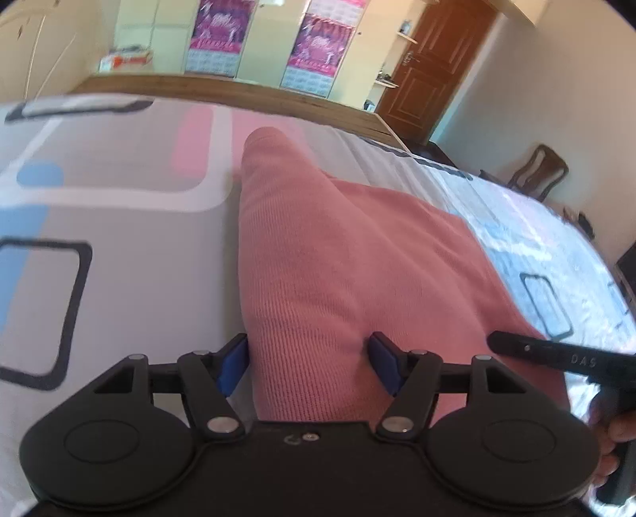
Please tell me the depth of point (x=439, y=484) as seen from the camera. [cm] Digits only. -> 4.1
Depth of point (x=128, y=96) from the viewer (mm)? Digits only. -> 283
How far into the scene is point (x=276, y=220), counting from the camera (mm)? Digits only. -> 158
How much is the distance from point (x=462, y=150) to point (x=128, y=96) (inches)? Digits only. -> 126.3
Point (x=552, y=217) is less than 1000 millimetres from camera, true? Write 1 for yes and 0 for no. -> 1
